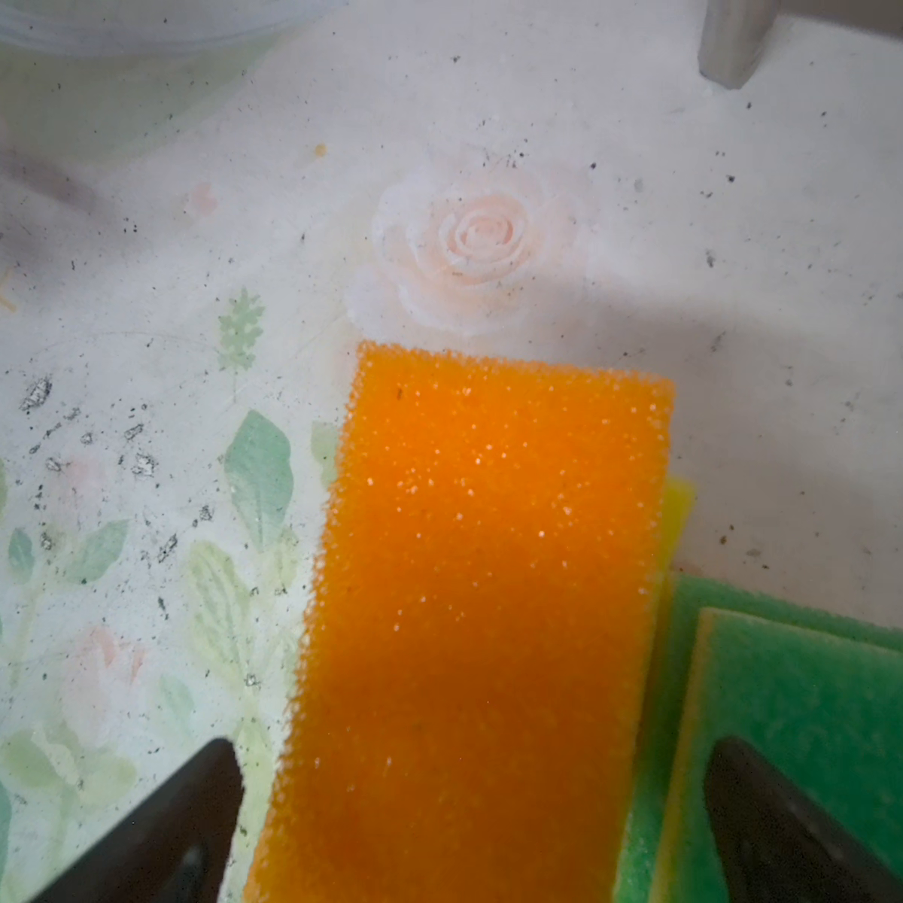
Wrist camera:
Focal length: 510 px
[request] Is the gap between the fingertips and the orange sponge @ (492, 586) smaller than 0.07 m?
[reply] Yes.
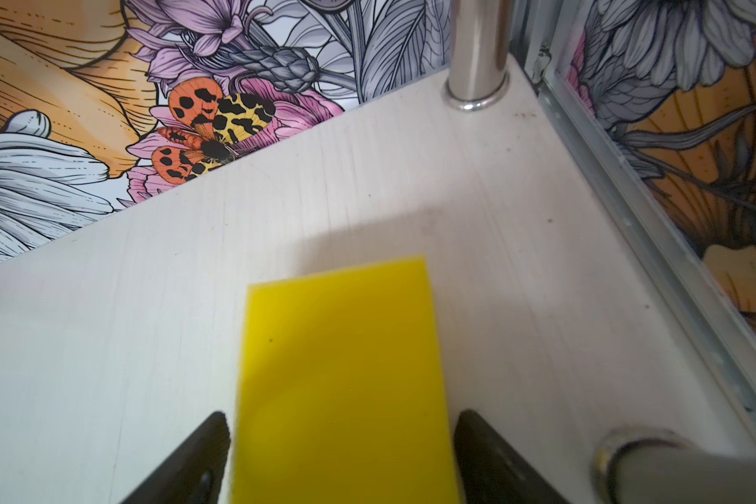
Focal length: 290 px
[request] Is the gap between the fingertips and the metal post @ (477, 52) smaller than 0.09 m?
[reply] No.
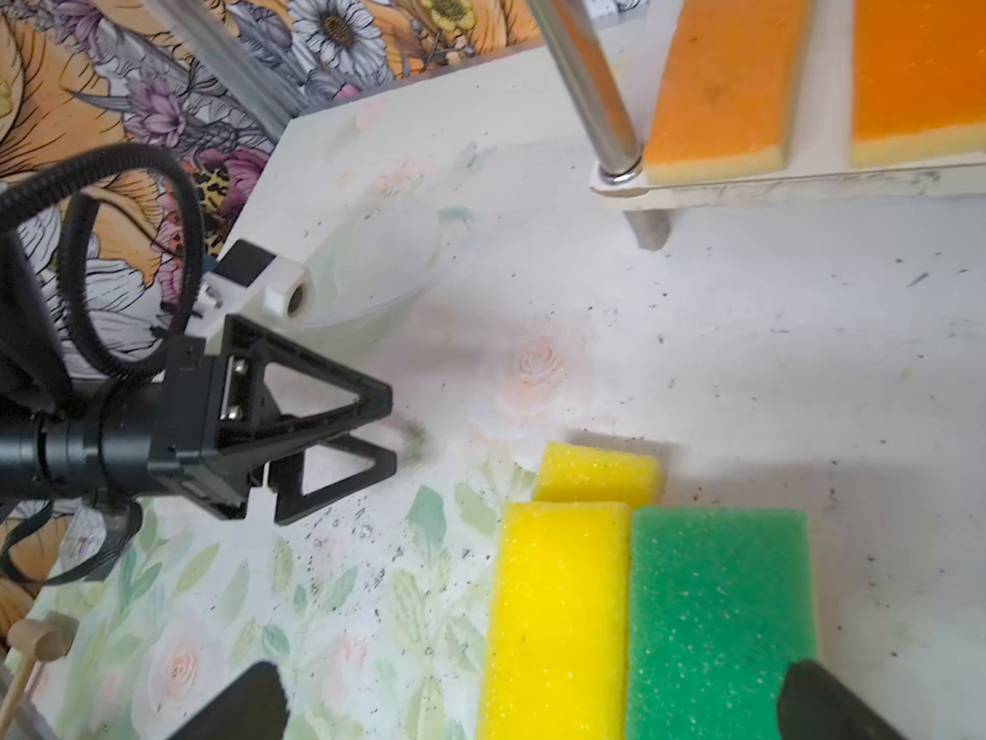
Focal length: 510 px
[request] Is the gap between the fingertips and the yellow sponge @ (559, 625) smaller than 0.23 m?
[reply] Yes.
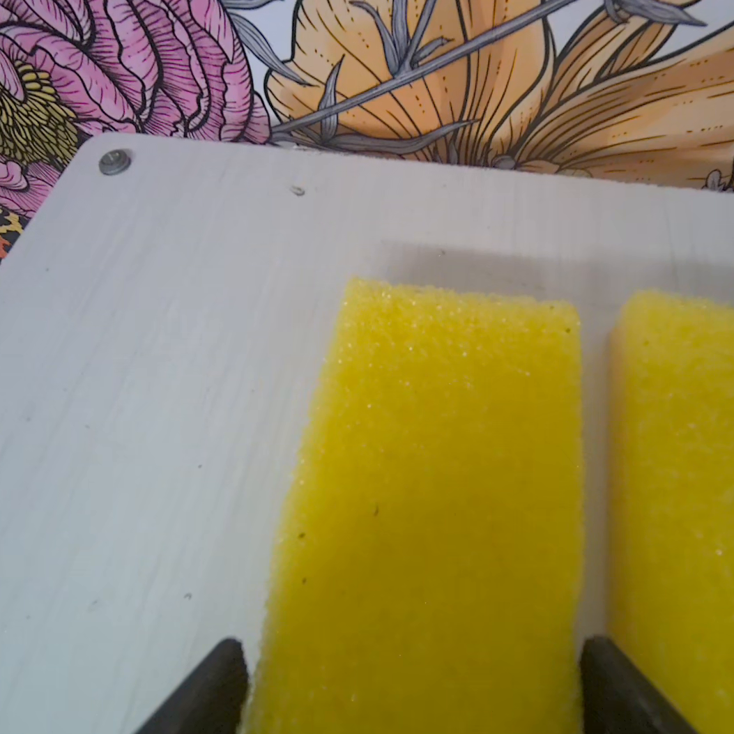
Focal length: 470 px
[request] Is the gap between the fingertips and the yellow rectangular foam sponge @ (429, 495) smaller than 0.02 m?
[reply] No.
